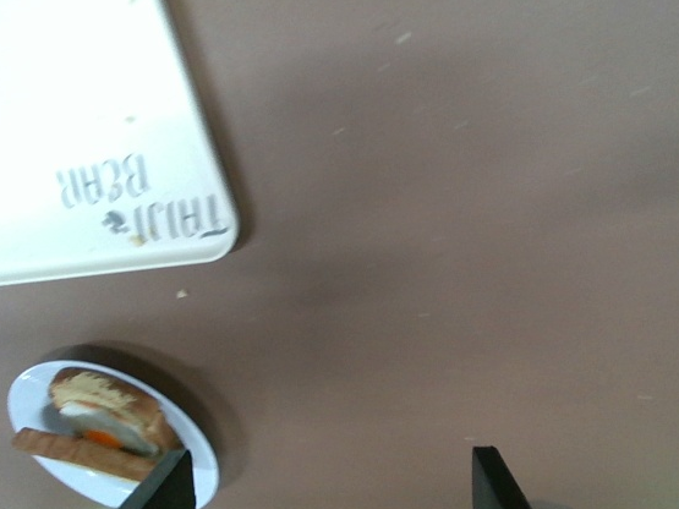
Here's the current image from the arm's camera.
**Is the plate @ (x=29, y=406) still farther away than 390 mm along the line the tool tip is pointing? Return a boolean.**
False

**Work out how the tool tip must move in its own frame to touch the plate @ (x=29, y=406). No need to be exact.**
Left by 32 cm, then down by 10 cm, then forward by 29 cm.

